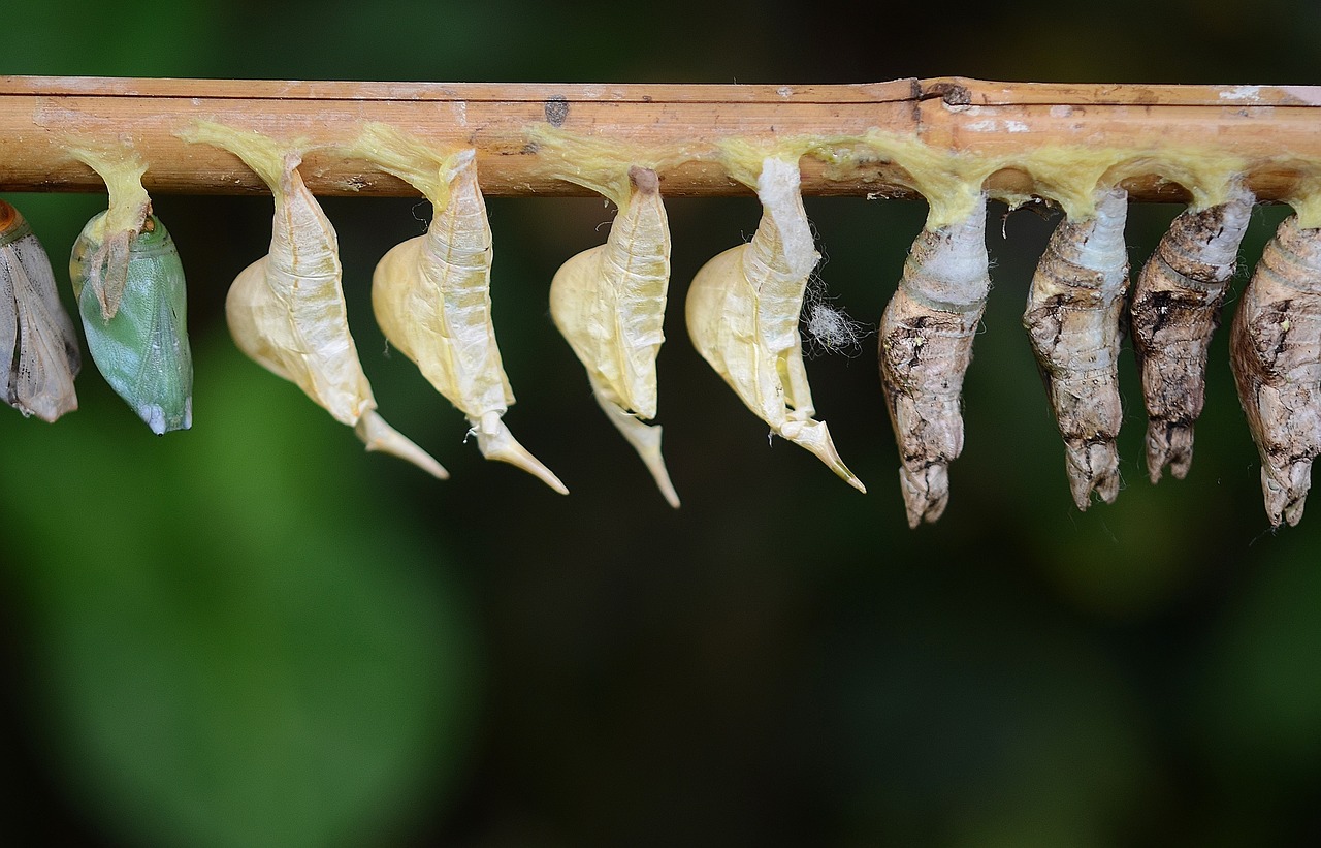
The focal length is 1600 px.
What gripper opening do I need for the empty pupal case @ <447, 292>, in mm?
Roughly 14 millimetres
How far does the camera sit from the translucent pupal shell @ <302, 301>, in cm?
Roughly 18.5 centimetres
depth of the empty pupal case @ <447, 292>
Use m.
Roughly 0.184 metres
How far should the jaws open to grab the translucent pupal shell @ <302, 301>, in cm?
Roughly 1.4 centimetres
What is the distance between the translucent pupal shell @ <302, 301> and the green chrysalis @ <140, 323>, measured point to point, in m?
Roughly 0.020 metres
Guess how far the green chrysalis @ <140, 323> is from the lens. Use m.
Roughly 0.188 metres
